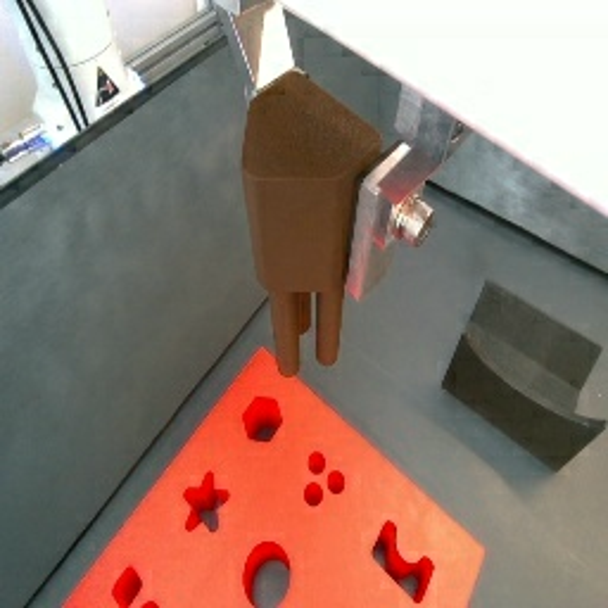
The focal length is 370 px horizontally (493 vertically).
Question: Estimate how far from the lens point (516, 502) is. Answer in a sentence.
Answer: The estimated depth of point (516, 502) from the camera is 34.0 centimeters.

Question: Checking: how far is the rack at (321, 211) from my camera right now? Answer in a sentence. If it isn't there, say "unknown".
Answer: unknown

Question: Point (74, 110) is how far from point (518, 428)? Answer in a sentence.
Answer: Point (518, 428) and point (74, 110) are 58.4 centimeters apart.

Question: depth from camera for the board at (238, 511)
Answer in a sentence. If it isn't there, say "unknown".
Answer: The camera is separated from the board at (238, 511) by 29.7 centimeters.

